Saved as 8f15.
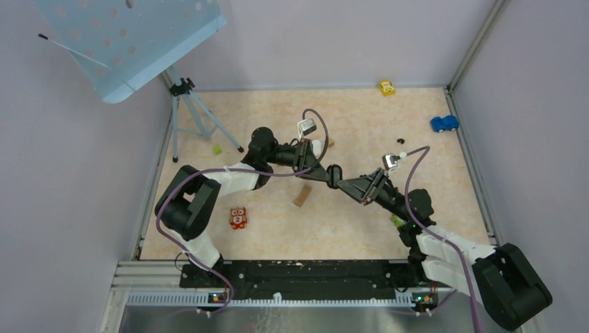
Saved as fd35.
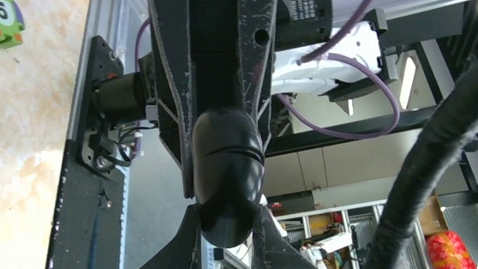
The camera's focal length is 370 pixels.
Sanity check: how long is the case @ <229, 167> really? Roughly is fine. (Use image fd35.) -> 5 cm
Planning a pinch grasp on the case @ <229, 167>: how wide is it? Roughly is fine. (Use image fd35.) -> 2 cm
